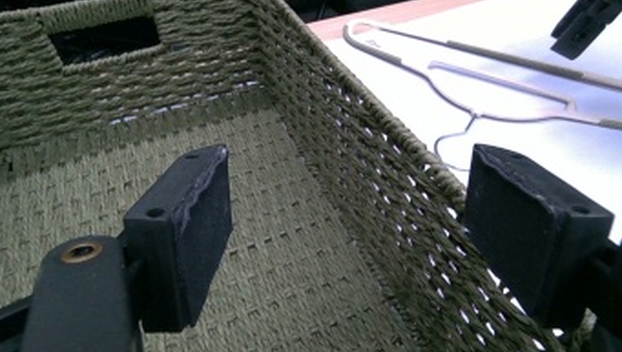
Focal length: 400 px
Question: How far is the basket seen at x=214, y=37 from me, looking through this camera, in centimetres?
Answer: Estimated at 36.6cm.

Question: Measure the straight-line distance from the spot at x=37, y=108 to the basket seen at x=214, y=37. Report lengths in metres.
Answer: approx 0.164m

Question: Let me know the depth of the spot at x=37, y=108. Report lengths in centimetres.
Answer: Somewhere near 34.7cm.

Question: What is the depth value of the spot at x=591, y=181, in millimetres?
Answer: Looks like 312mm.

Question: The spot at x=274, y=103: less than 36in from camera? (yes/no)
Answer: Yes.

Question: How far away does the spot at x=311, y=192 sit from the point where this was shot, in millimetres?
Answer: Roughly 313mm.

